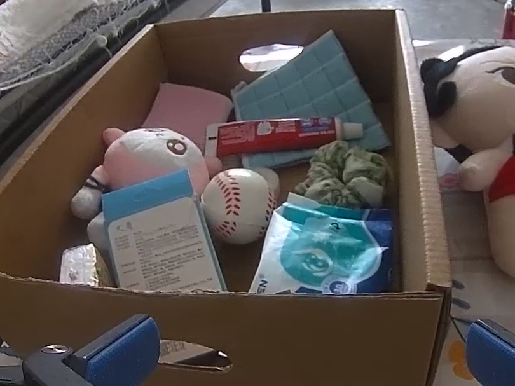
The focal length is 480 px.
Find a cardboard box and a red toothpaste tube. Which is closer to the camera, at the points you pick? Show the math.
Cardboard box: at (295, 351), depth ≈ 21.6 cm
Red toothpaste tube: at (285, 133), depth ≈ 43.3 cm
Depths: 21.6 < 43.3
Closer to the camera: cardboard box
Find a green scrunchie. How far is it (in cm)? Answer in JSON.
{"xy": [348, 176], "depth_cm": 37.7}
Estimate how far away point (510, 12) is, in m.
1.537
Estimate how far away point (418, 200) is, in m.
0.236
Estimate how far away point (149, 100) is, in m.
0.473
